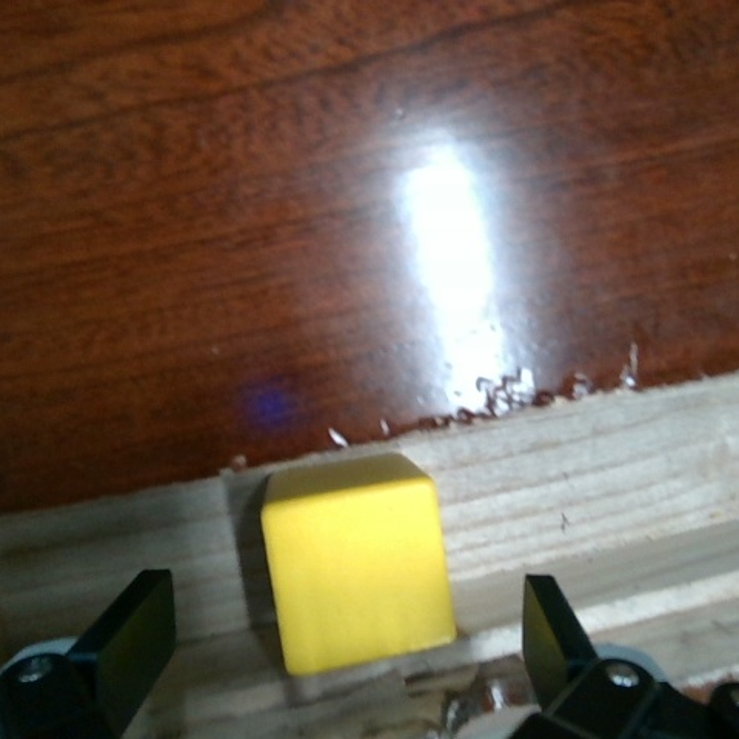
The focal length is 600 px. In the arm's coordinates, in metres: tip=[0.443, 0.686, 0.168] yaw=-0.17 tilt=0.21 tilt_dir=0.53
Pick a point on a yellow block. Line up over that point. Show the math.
Yellow block: pixel (353, 538)
Going straight down, the gripper lands at: (352, 584)
Offset right in the picture ≈ 0.001 m
Offset up in the picture ≈ 0.012 m
Picture right, in the arm's axes = (cos(yaw), sin(yaw)) = (cos(-0.17), sin(-0.17)) = (0.986, -0.169)
Picture up, in the arm's axes = (-sin(yaw), cos(yaw)) = (0.169, 0.986)
Move = offset right × picture right + offset up × picture up = 0.001 × (0.986, -0.169) + 0.012 × (0.169, 0.986) = (0.003, 0.012) m
Goal = tip + move = (0.443, 0.686) + (0.003, 0.012) = (0.446, 0.698) m
Length of the move = √(0.003² + 0.012²) = 0.012 m
Already lined up (within 0.02 m)? 0.012 < 0.02, so yes
